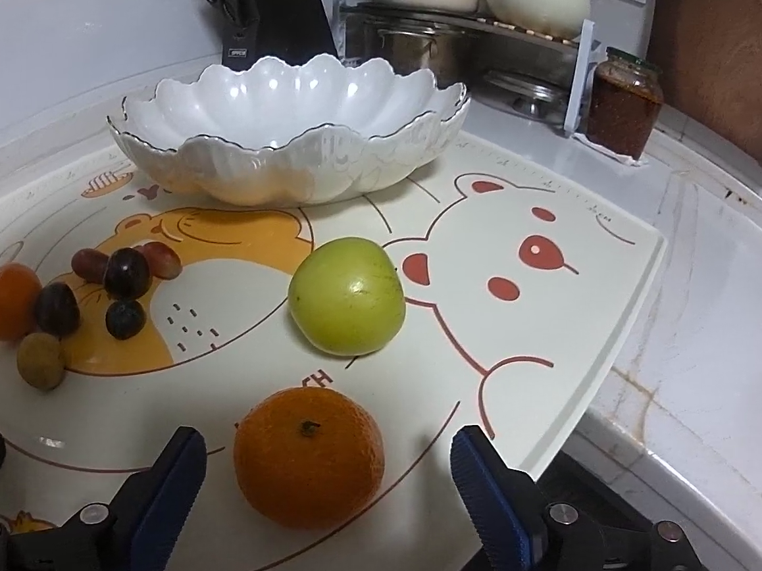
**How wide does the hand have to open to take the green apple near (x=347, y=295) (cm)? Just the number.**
4.6

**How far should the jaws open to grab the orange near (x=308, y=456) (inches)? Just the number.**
1.8

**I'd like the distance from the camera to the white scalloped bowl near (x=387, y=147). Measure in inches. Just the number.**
8.2

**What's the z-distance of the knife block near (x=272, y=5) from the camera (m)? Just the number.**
0.392

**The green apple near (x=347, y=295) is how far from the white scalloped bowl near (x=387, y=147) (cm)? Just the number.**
10.8

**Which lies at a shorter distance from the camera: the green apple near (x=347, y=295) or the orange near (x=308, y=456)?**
orange

